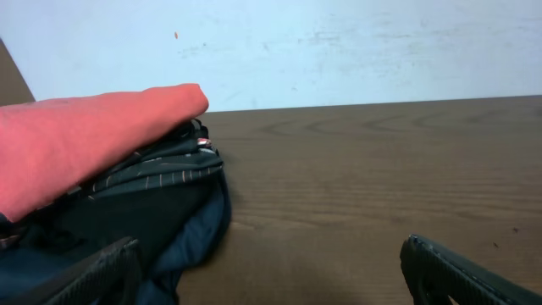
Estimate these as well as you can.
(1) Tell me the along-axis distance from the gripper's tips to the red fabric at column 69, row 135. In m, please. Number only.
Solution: 0.130
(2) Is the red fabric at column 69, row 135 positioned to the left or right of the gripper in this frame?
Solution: left
